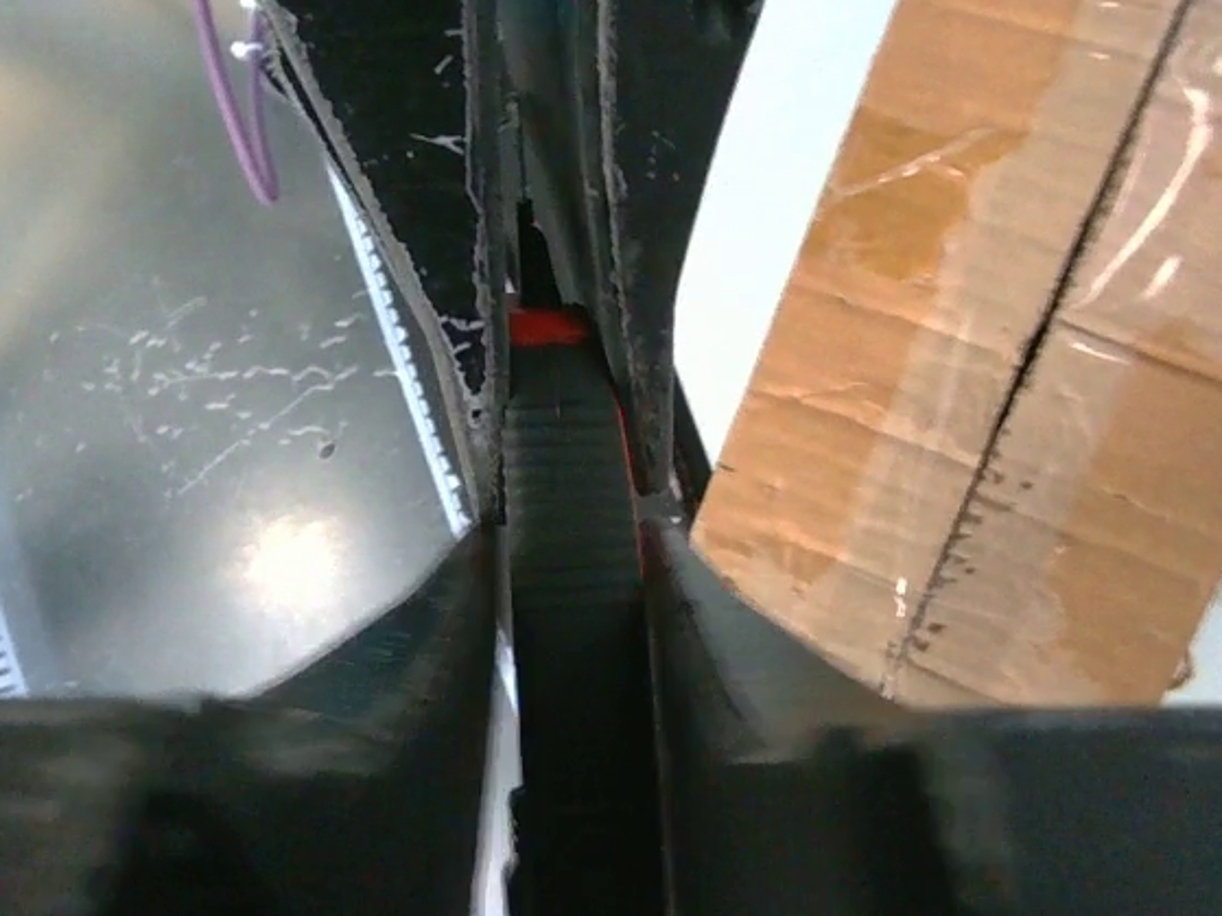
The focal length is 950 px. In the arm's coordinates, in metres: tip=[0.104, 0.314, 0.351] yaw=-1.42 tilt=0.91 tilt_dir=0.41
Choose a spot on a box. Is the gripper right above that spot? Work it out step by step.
Box: pixel (1172, 77)
Spot straight below the gripper: (714, 469)
Gap right in the picture ≈ 0.117 m
Gap up in the picture ≈ 0.100 m
Picture right, in the arm's axes = (cos(yaw), sin(yaw)) = (cos(-1.42), sin(-1.42)) = (0.150, -0.989)
Picture up, in the arm's axes = (-sin(yaw), cos(yaw)) = (0.989, 0.150)
Move = gap right · picture right + gap up · picture up = 0.117 · (0.150, -0.989) + 0.100 · (0.989, 0.150) = (0.116, -0.101) m
Target = tip + move = (0.104, 0.314) + (0.116, -0.101) = (0.220, 0.213) m
Distance to move = √(0.116² + (-0.101)²) = 0.154 m
Lined up (within 0.02 m)? 0.154 ≥ 0.02, so no
